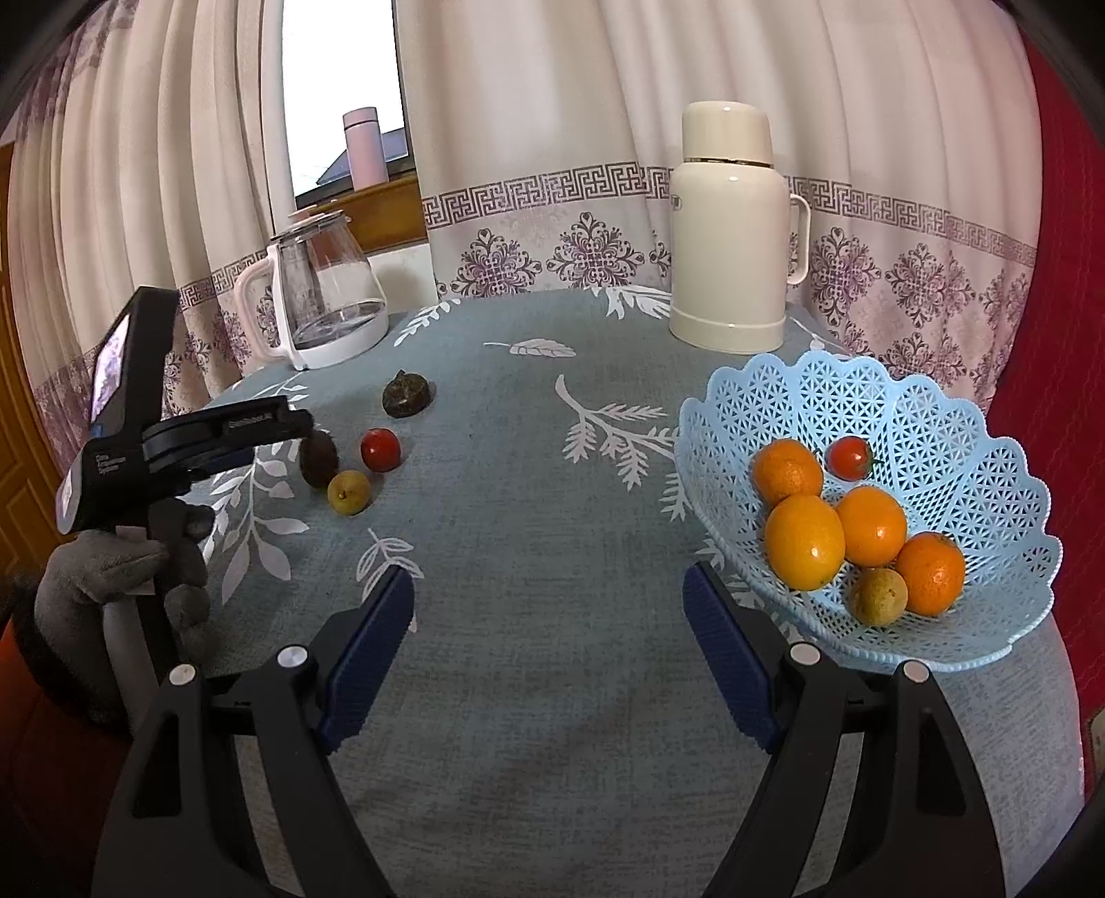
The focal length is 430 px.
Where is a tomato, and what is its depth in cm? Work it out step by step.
Pixel: (381, 453)
Edge pixels: (380, 428), (380, 472)
Apparent span = 472 - 428 = 44 px
Actual span ≈ 3.0 cm
Distance from the camera = focal length * actual span / apparent span = 430 * 3.0 / 44 = 29.3 cm
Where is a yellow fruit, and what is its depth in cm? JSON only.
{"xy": [803, 535], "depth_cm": 15.1}
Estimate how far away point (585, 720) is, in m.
0.133
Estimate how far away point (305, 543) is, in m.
0.227
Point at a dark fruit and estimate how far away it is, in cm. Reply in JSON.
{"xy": [316, 450], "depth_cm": 25.6}
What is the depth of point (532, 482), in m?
0.250
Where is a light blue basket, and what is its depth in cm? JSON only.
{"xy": [811, 397], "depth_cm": 23.3}
